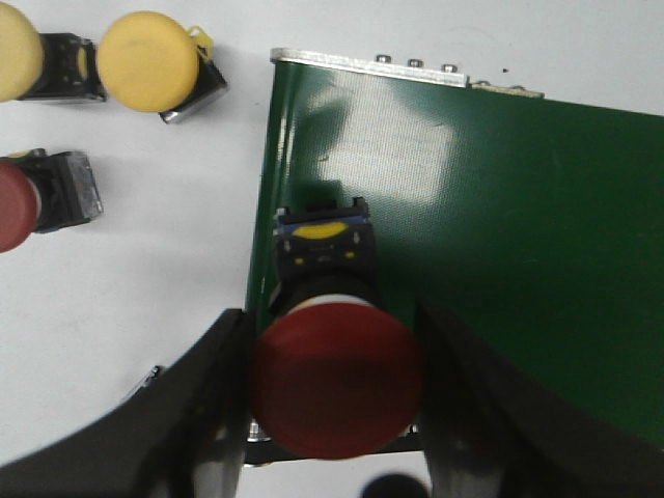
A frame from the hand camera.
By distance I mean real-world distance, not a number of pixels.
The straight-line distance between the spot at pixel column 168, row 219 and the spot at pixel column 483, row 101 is 17.4 cm.
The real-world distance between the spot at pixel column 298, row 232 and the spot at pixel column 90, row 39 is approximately 19.0 cm.
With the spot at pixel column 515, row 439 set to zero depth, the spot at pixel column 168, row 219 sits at 21.0 cm.
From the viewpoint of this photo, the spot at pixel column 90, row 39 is 26.3 cm away.
